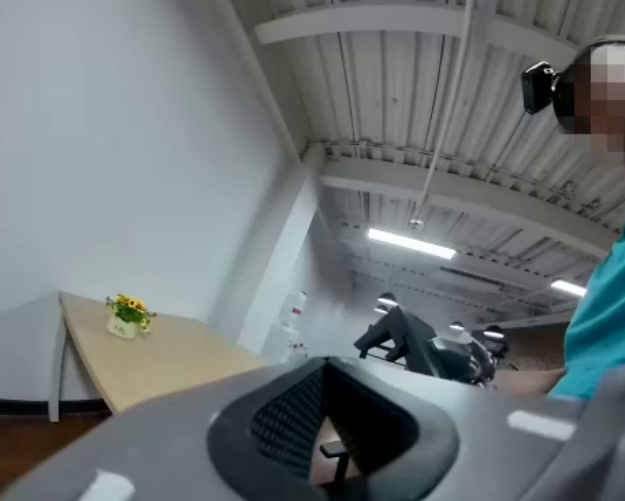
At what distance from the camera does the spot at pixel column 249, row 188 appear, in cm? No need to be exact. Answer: 159 cm
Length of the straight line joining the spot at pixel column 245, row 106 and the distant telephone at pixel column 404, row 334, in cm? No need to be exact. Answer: 166 cm
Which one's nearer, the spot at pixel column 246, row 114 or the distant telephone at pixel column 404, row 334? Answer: the distant telephone at pixel column 404, row 334
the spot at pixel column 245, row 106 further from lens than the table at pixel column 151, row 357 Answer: yes
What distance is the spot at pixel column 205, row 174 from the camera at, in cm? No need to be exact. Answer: 119 cm
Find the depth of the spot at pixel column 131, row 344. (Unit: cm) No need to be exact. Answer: 58 cm
